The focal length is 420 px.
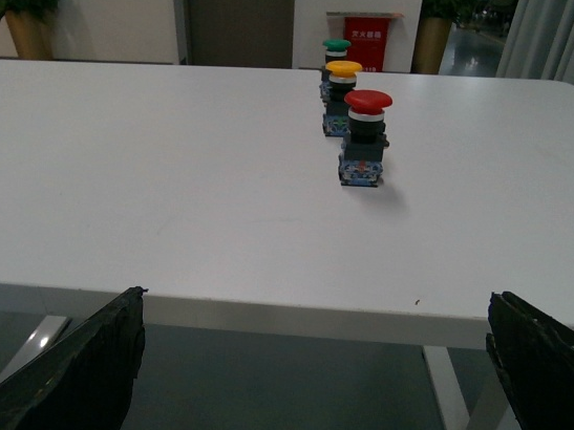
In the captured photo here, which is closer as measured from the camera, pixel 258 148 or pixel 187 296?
pixel 187 296

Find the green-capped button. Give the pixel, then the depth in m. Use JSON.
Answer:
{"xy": [335, 46], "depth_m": 0.556}

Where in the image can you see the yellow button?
[339, 100]

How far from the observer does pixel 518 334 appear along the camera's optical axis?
0.088 m

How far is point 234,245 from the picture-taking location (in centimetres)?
28.7

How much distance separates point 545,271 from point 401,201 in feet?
0.367

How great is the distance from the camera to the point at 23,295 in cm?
25.0

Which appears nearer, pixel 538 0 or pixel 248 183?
pixel 248 183

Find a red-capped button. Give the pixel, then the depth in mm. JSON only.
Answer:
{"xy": [363, 142], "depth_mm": 337}

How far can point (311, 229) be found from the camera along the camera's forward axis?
0.306 m

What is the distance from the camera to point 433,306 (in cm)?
24.3

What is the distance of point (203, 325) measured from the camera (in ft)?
0.818

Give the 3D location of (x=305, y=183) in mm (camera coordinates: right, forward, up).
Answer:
(16, 364, 28)

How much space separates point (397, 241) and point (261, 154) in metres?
0.176

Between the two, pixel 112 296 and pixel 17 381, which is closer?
pixel 17 381

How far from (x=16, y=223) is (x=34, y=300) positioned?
8.4 cm

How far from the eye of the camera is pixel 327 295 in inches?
9.77

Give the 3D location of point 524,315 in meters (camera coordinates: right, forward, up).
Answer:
(0.049, 0.087, -0.021)

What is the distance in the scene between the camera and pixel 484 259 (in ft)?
0.932

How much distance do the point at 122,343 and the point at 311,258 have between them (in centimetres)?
19.8
